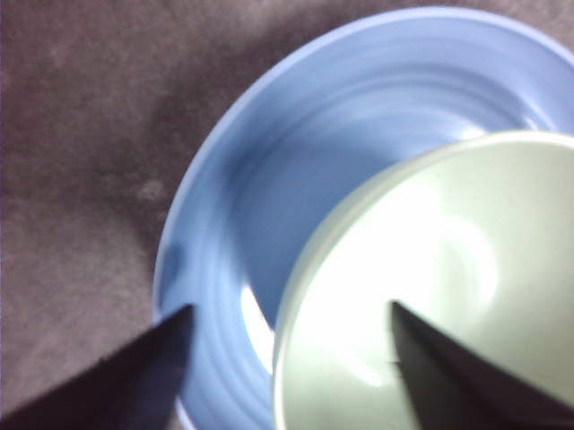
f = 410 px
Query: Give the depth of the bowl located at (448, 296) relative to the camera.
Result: About 176 millimetres.
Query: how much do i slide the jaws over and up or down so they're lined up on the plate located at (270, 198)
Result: Left: 10 millimetres and up: 23 millimetres.
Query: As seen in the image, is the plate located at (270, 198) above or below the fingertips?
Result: Above.
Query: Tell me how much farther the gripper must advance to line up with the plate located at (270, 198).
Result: About 41 millimetres.
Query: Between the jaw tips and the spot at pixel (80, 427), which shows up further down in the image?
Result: The spot at pixel (80, 427).
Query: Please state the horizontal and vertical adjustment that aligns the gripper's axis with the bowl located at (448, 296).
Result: Right: 66 millimetres and down: 24 millimetres.
